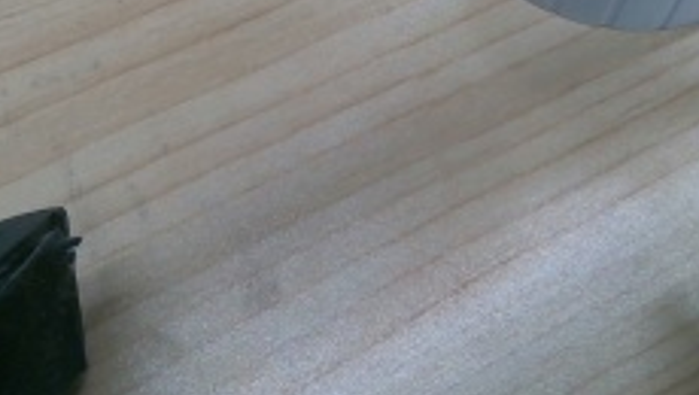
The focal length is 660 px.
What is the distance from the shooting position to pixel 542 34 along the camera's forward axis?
12.3 cm

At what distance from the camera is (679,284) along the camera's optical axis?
0.335 ft

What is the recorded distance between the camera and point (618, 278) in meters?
0.10

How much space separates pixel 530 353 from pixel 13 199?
8.5cm

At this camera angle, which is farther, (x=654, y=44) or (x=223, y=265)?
(x=654, y=44)

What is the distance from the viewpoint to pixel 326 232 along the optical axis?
4.11 inches

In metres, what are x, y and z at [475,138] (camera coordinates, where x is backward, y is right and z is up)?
(-0.113, 0.021, 0.010)

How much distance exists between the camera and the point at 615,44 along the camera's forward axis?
12.3 centimetres

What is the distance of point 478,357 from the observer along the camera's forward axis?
0.10 metres

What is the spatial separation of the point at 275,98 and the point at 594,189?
56 millimetres

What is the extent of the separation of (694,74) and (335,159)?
2.63 inches

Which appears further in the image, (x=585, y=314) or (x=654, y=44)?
(x=654, y=44)

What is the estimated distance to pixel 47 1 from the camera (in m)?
0.12

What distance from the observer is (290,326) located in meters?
0.10

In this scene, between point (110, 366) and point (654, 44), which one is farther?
point (654, 44)

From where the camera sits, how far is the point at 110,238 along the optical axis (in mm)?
103

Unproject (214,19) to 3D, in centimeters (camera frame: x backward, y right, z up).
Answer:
(-12.3, -2.6, 3.4)

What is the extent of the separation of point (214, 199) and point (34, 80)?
4.2 centimetres

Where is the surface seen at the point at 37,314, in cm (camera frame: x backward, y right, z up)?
(-7.6, -3.7, -1.4)

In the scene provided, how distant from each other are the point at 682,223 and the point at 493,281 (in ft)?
0.11

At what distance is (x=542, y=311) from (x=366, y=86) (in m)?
0.05
